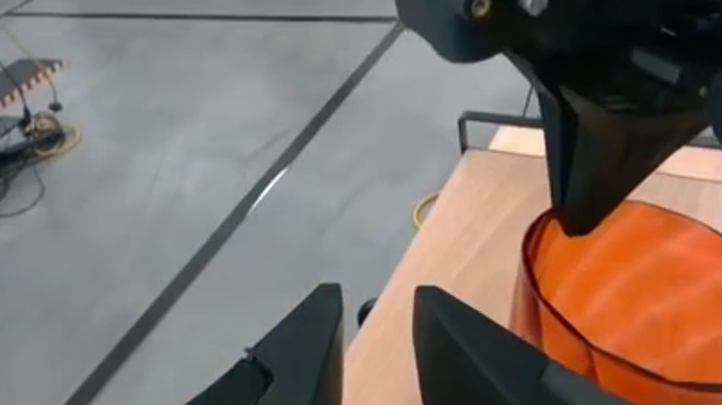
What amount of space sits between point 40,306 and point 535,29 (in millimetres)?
2159

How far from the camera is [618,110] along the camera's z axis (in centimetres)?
18.6

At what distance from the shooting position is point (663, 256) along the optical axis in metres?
0.238

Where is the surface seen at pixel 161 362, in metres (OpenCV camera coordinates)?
(-0.587, 0.470, 1.665)

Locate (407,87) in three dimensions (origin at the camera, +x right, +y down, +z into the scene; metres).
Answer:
(0.197, -0.497, 2.547)

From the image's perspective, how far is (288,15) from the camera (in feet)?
11.219

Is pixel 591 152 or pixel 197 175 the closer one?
pixel 591 152

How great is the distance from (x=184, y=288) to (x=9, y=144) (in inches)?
57.72

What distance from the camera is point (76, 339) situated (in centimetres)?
180.0

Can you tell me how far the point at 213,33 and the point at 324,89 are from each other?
114.5 centimetres

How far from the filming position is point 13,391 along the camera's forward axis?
5.541 feet

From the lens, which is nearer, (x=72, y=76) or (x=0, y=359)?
(x=0, y=359)

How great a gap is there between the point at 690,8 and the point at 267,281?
5.660ft

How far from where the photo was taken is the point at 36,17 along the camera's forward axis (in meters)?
4.300

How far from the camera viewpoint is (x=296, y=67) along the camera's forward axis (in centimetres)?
290.0

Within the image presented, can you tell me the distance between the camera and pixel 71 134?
2.818m

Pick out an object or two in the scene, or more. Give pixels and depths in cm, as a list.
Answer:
- orange-red cup (663, 319): 23.5 cm

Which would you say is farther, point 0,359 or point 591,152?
point 0,359
